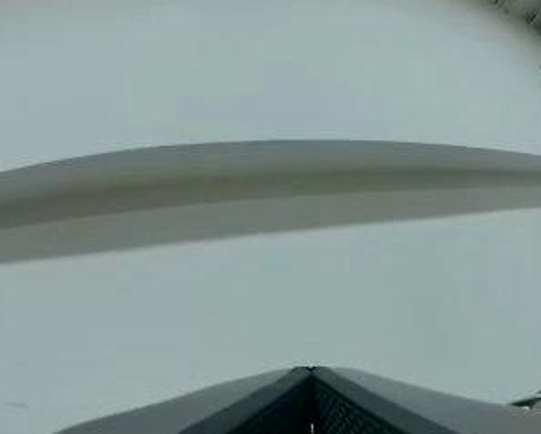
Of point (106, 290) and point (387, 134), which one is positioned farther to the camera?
point (387, 134)

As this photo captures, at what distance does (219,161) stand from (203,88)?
187 mm

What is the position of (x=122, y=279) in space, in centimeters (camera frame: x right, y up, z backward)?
(-35.0, -14.2, -61.5)

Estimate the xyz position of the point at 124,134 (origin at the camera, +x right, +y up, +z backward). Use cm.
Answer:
(-32.1, 18.2, -57.8)

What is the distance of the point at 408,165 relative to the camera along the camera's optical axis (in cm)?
77.5

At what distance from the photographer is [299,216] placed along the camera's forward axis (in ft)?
2.368

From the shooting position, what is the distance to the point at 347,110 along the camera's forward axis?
0.677 meters

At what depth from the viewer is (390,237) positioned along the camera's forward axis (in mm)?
723

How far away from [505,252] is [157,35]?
133.2 centimetres

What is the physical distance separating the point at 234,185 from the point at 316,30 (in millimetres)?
590

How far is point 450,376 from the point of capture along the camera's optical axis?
57.6 centimetres

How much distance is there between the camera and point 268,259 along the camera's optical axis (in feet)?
2.189

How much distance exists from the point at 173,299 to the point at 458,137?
0.908 metres

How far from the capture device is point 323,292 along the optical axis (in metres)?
0.646

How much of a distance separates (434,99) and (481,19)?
1.302 metres

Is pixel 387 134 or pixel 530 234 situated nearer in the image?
pixel 387 134

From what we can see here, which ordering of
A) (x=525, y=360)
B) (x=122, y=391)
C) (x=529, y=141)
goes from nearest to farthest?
(x=122, y=391) < (x=525, y=360) < (x=529, y=141)

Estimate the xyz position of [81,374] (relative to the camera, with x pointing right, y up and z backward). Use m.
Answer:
(-0.443, -0.341, -0.520)

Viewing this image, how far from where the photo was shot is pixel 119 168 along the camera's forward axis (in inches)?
24.37

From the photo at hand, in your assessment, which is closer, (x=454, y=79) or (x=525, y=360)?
(x=525, y=360)

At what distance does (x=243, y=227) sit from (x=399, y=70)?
717mm

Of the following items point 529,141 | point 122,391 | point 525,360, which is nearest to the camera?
point 122,391

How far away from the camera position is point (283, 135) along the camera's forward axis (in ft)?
2.027
